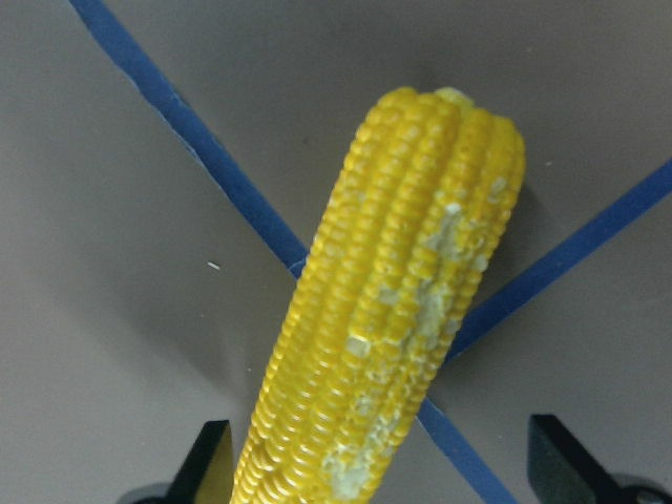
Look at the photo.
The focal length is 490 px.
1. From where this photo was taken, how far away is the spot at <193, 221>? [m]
0.173 m
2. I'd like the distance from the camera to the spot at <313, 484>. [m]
0.140 m
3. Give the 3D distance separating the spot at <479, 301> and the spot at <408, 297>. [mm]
60 mm
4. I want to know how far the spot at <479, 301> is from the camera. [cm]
17.9 cm
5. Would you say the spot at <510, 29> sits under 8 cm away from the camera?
no
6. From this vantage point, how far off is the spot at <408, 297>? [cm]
12.9 cm
